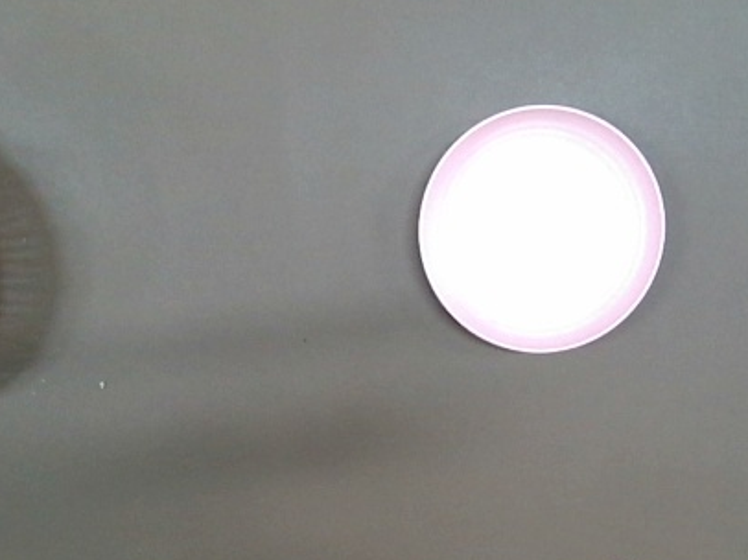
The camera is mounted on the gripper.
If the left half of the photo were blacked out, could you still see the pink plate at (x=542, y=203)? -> yes
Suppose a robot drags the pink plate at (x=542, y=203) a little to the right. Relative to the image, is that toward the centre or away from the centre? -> away from the centre
